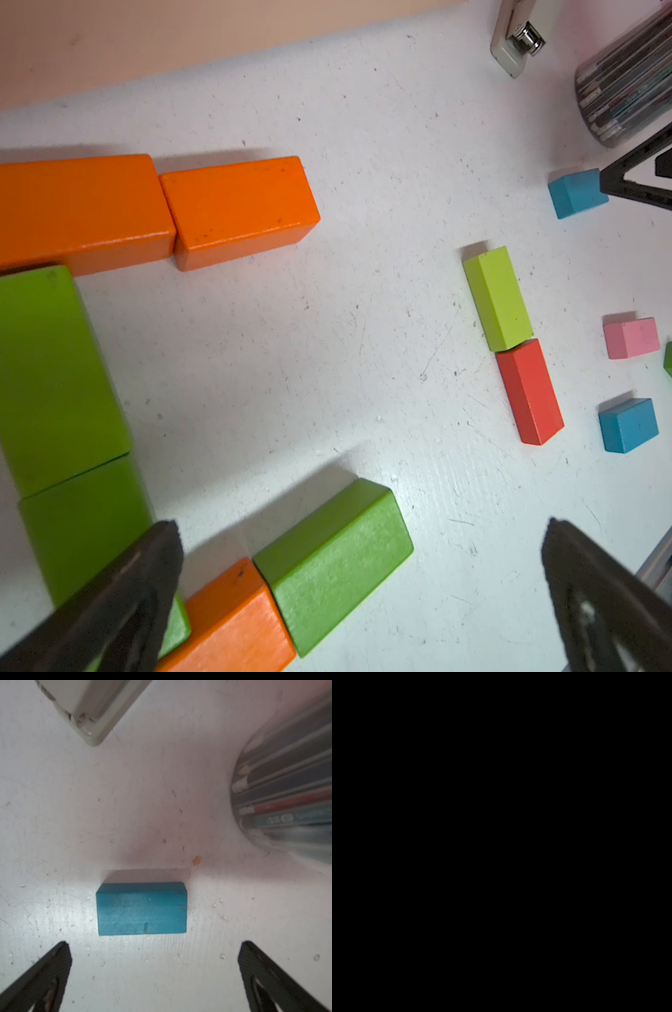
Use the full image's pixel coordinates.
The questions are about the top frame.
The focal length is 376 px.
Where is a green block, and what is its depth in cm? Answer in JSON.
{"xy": [334, 559], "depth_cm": 14.7}
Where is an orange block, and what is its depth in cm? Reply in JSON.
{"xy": [232, 622], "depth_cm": 12.6}
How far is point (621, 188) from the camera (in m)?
0.271
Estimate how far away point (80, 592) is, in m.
0.070
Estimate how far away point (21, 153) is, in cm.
13.7
